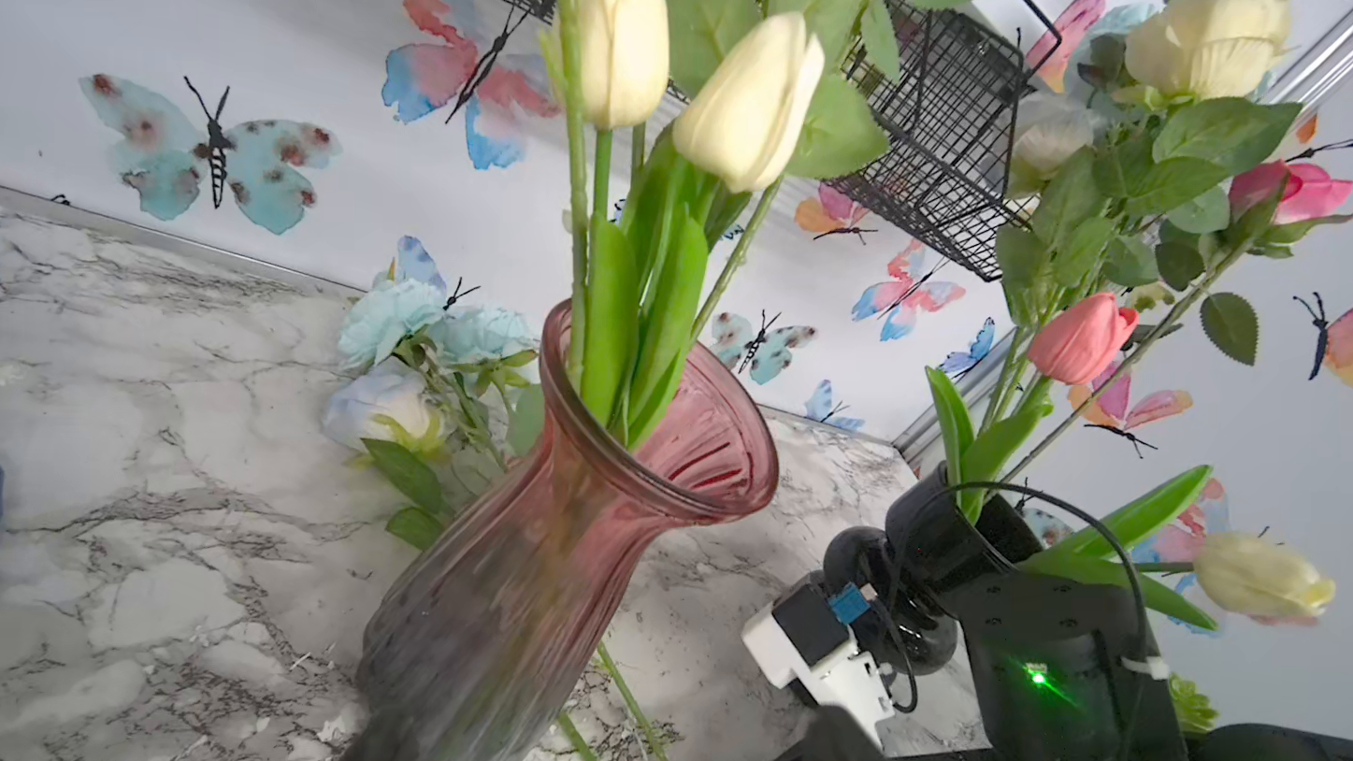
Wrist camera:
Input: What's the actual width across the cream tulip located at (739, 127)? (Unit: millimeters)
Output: Around 27 millimeters
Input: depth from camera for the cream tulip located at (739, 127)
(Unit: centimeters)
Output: Around 17.0 centimeters
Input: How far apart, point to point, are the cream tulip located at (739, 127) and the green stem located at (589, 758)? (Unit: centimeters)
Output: Around 31.8 centimeters
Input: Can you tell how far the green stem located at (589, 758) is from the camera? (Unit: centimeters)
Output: Around 34.7 centimeters
